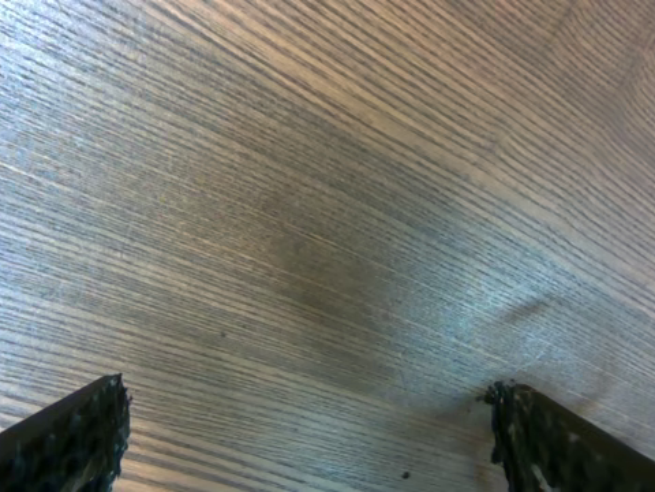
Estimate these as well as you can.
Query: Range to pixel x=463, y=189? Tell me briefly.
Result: 6.3 in, roughly.
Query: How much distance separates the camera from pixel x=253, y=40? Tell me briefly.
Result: Estimated at 5.1 in.
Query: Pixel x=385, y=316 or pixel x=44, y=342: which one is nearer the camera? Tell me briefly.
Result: Pixel x=44, y=342, by the look of it.
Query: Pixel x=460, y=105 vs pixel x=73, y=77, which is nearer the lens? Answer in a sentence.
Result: Pixel x=73, y=77 is the nearer one.
